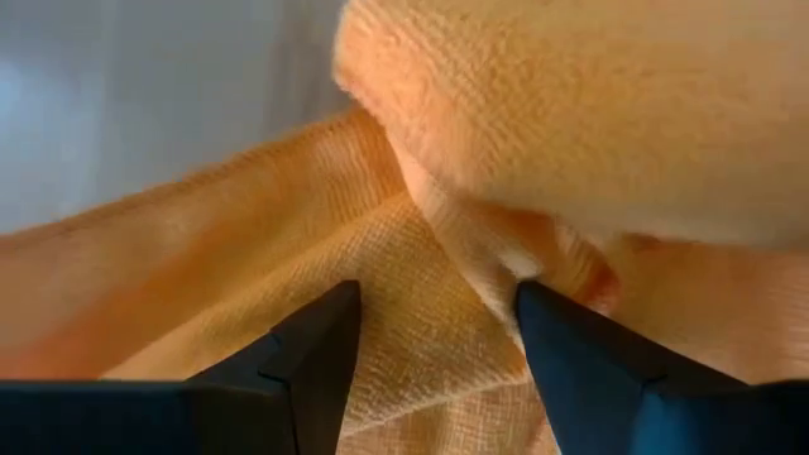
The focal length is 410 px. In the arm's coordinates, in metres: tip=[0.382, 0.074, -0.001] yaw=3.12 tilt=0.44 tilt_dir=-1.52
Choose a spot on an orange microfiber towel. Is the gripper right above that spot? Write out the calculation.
Orange microfiber towel: at (565, 147)
Spot straight below the gripper: (445, 302)
Gap right in the image: about 0.022 m
Gap up in the image: about 0.031 m
Image right, in the arm's axes = (cos(yaw), sin(yaw)) = (cos(3.12), sin(3.12)) = (-1.000, 0.022)
Image up, in the arm's axes = (-sin(yaw), cos(yaw)) = (-0.022, -1.000)
Move = gap right * image right + gap up * image up = 0.022 * (-1.000, 0.022) + 0.031 * (-0.022, -1.000) = (-0.023, -0.031) m
Goal = tip + move = (0.382, 0.074) + (-0.023, -0.031) = (0.359, 0.043) m
Length of the move = sqrt((-0.023)^2 + (-0.031)^2) = 0.039 m
Lined up (within 0.02 m)? 0.039 >= 0.02, so no
